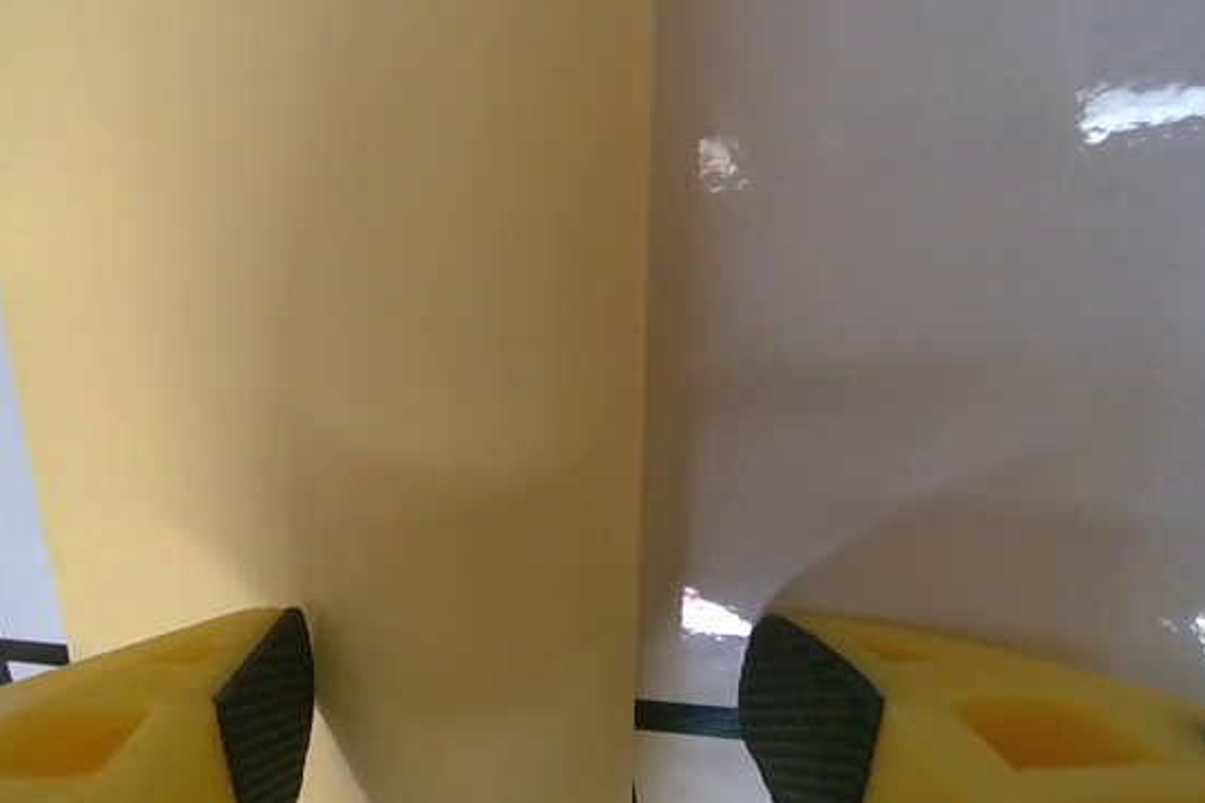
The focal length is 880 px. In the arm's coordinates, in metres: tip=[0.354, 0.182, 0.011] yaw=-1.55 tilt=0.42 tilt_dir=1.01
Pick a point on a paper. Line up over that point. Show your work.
Paper: at (328, 228)
Spot straight below the gripper: (550, 638)
Gap right in the picture ~ -0.023 m
Gap up in the picture ~ 0.043 m
Picture right, in the arm's axes = (cos(yaw), sin(yaw)) = (cos(-1.55), sin(-1.55)) = (0.021, -1.000)
Picture up, in the arm's axes = (-sin(yaw), cos(yaw)) = (1.000, 0.021)
Move = gap right * picture right + gap up * picture up = -0.023 * (0.021, -1.000) + 0.043 * (1.000, 0.021) = (0.043, 0.024) m
Goal = tip + move = (0.354, 0.182) + (0.043, 0.024) = (0.397, 0.206) m
Distance to move = sqrt(0.043**2 + 0.024**2) = 0.049 m
Already lined up (within 0.02 m)? 0.049 >= 0.02, so no
